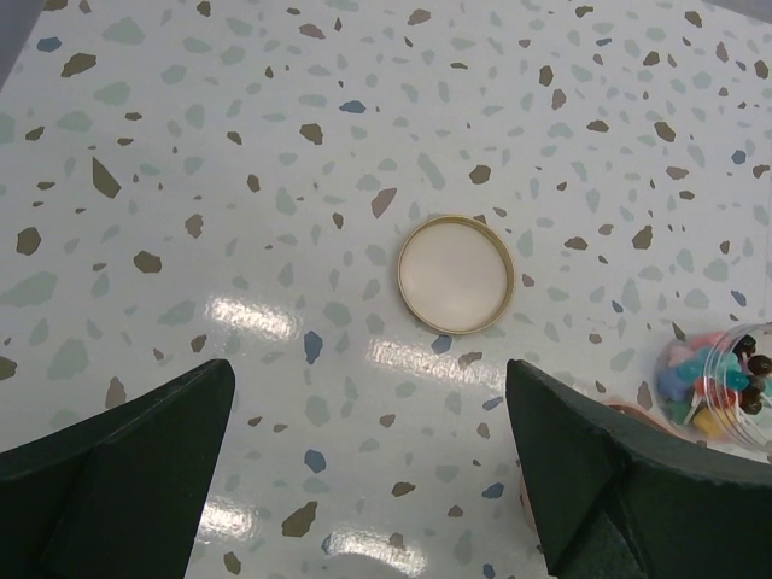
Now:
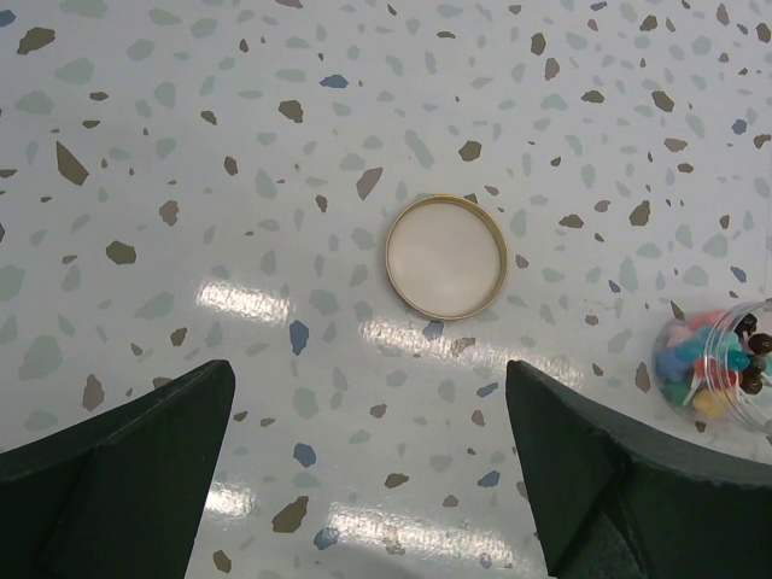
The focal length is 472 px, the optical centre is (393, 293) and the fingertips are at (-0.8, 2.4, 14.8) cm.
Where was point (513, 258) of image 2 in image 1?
[520, 277]
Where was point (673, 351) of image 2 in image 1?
[674, 370]
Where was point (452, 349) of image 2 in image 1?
[460, 362]
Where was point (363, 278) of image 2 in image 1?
[376, 292]
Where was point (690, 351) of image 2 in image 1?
[690, 371]
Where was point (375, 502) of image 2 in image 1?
[382, 509]
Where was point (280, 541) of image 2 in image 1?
[289, 544]
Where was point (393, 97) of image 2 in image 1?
[408, 122]
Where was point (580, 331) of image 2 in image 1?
[584, 348]
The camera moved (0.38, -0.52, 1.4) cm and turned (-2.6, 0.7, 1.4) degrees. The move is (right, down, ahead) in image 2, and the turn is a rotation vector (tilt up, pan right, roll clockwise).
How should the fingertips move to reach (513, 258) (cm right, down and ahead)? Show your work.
Same point in image 1: (520, 277)
Lens distortion: small
Corrected for the turn = (520, 277) rotated by (2.6, -0.7, -1.4) degrees = (513, 253)
Parallax in y = 253 - 258 = -5 px, too small to triangulate
Depth ≈ 33.5 cm
Right of the camera = (x - centre x) × depth / focal length = (513 - 393) × 33.5 / 472 = 8.5 cm
Down from the camera = (y - centre y) × depth / focal length = (258 - 293) × 33.5 / 472 = -2.5 cm
Offset = (right, down, depth) - fingertips = (8.5, -2.5, 33.5) - (-0.8, 2.4, 14.8) = (9.3, -4.9, 18.7) cm
Is that point where the fingertips would close? no
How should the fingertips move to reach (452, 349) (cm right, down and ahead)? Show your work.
Same point in image 1: (460, 362)
Lens distortion: small
Corrected for the turn = (460, 362) rotated by (2.6, -0.7, -1.4) degrees = (455, 339)
Parallax in y = 339 - 349 = -10 px
Pixels from centre = 339 - 293 = 46 px
Depth = (focal length × move down - pixels from centre × move ahead) / parallax = (472 × (-0.52) - 46 × 1.4) / (-10) = (-245.44 - 64.4) / (-10) = -309.84 / (-10) = 31.0 cm
Right of the camera = (x - centre x) × depth / focal length = (452 - 393) × 31.0 / 472 = 3.9 cm
Down from the camera = (y - centre y) × depth / focal length = (349 - 293) × 31.0 / 472 = 3.7 cm
Offset = (right, down, depth) - fingertips = (3.9, 3.7, 31.0) - (-0.8, 2.4, 14.8) = (4.7, 1.3, 16.2) cm
Is that point where the fingertips would close? no
